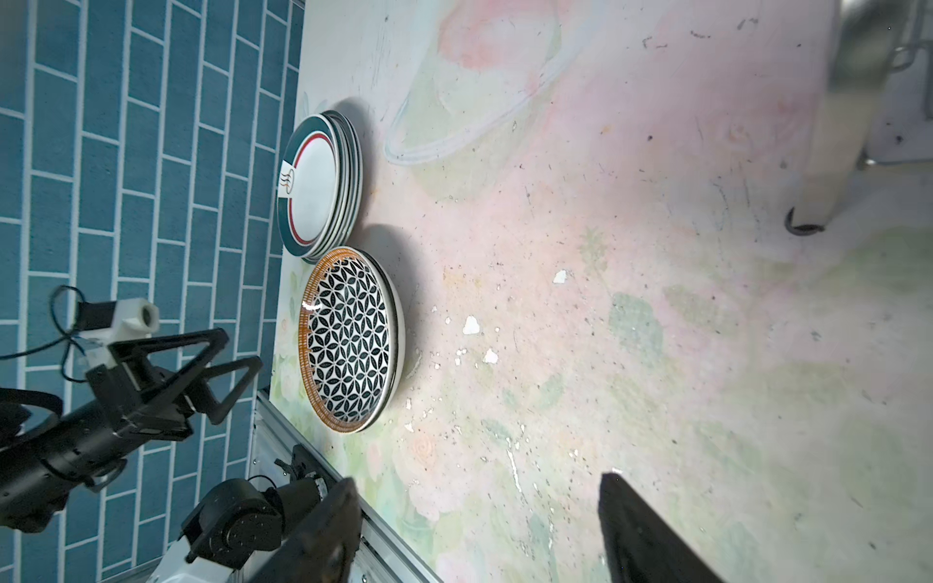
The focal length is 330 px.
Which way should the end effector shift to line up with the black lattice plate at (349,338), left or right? left
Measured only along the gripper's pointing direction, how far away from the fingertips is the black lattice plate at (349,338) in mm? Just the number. 304
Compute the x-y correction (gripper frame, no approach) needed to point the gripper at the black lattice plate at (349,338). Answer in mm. left: 163 / down: 147
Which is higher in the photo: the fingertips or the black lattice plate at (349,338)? the black lattice plate at (349,338)
